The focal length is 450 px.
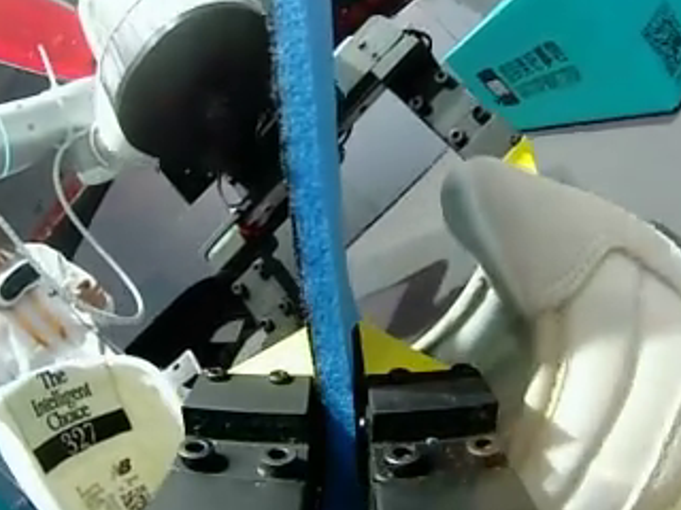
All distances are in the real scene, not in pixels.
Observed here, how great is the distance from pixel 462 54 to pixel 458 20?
2.231 meters

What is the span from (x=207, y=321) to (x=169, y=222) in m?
0.649

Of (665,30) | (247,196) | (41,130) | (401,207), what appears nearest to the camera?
(247,196)

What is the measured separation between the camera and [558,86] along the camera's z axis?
364mm

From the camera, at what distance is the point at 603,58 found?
0.273 m

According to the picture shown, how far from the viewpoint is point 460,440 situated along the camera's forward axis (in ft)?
0.254

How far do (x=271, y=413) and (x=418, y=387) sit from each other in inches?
1.11

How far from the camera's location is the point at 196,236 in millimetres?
2623

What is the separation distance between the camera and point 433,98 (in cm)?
15.9

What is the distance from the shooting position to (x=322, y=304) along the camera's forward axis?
3.29 inches

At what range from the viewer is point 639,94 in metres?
0.269

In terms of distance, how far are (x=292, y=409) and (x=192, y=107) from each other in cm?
12.0

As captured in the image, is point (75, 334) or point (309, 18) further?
point (75, 334)

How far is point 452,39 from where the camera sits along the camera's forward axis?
2364 mm

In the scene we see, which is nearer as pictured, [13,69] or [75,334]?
[75,334]

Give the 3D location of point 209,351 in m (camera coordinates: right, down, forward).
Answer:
(-0.776, 0.604, 2.609)

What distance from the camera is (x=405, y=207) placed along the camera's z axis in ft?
2.575

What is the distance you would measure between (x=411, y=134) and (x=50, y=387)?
254.4 centimetres

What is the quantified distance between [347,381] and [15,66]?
22.485 feet

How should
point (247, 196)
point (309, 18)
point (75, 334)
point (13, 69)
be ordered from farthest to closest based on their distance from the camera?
point (13, 69)
point (75, 334)
point (247, 196)
point (309, 18)

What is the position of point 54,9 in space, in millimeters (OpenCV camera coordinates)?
(-3910, -3078, 4491)

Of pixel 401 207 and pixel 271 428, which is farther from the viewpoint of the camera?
pixel 401 207

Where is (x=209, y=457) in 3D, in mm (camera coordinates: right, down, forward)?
(-22, 36, 71)
